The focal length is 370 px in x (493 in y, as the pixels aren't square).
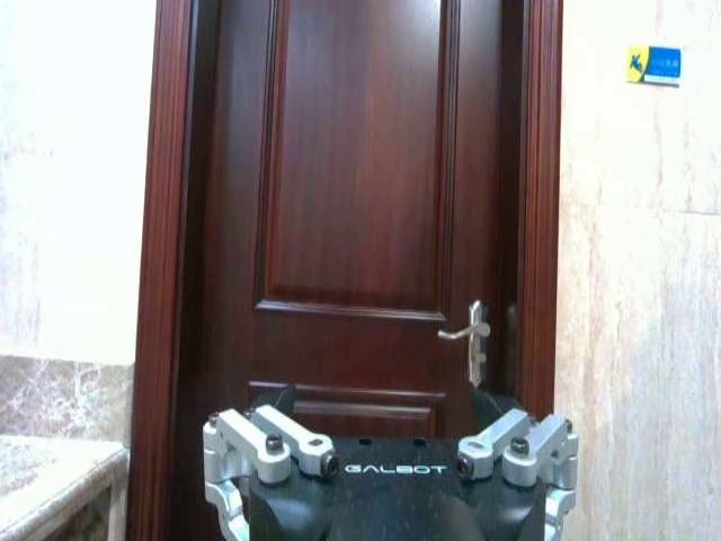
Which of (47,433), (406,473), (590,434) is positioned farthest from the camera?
(590,434)

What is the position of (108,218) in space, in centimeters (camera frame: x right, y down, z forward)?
(-48.1, -7.8, 67.1)

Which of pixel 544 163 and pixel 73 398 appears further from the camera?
pixel 544 163

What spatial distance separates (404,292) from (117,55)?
0.669 meters

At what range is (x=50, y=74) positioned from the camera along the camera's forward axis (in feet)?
2.262

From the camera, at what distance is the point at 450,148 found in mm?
824

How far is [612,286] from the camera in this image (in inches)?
29.28

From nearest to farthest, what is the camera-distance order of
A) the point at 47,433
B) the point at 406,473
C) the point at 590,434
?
the point at 406,473, the point at 47,433, the point at 590,434

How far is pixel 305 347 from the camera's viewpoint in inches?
30.64

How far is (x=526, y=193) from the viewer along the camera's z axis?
745 mm

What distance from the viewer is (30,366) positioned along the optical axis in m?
0.619

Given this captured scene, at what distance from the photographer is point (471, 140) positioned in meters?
0.829

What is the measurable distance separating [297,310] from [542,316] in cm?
49.4

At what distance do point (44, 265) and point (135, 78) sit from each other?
0.308 m

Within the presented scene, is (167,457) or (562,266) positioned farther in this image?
(562,266)

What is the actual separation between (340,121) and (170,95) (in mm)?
335

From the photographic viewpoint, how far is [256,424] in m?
0.142

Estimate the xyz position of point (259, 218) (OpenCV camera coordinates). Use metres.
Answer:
(-0.230, -0.090, 0.776)

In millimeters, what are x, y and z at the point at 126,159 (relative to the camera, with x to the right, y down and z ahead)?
(-455, -162, 682)

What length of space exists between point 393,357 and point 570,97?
55.3 centimetres

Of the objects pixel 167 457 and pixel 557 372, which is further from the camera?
pixel 557 372

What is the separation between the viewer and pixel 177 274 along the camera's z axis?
2.096 feet

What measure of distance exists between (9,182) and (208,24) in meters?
0.430
